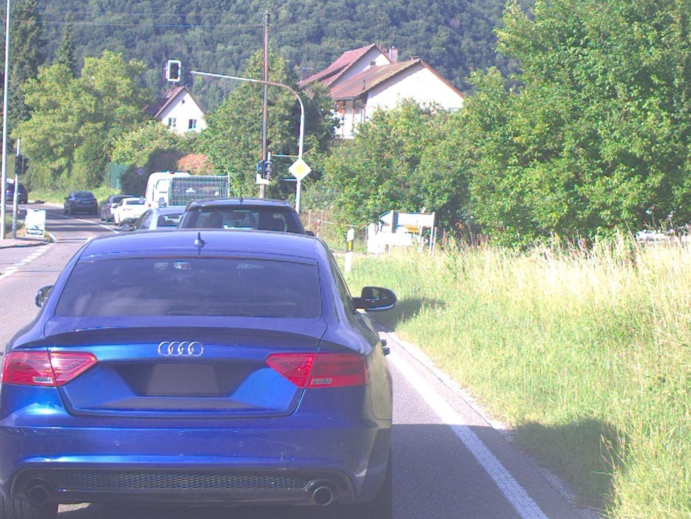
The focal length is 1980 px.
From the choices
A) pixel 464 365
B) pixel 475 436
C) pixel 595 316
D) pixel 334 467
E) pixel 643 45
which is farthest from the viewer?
pixel 643 45

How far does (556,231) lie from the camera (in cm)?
3683

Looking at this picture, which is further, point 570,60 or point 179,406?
point 570,60

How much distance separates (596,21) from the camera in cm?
3618

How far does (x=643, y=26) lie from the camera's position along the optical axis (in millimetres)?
34819

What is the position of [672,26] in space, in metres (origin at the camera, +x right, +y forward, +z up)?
(5.94, 36.07, 4.20)

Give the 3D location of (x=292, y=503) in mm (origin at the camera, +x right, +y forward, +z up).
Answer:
(-214, 8069, -983)

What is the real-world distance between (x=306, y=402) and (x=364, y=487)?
48cm

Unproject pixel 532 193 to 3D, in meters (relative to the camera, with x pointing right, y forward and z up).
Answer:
(3.45, 36.74, 1.21)

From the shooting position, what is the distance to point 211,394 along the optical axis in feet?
27.0

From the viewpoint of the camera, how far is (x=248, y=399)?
8.14 m

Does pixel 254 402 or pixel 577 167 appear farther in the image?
pixel 577 167

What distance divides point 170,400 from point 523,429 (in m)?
5.95

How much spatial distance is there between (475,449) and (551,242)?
22960mm

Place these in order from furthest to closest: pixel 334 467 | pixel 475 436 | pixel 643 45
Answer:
1. pixel 643 45
2. pixel 475 436
3. pixel 334 467

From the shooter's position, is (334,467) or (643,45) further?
(643,45)

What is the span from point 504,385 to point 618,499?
569 centimetres

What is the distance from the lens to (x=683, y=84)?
3562cm

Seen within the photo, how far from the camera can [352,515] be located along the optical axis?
8.30m

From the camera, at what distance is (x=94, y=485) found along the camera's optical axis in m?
8.02

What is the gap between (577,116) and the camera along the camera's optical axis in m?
35.9

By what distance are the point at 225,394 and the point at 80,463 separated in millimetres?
660

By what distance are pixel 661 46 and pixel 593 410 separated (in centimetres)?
2270
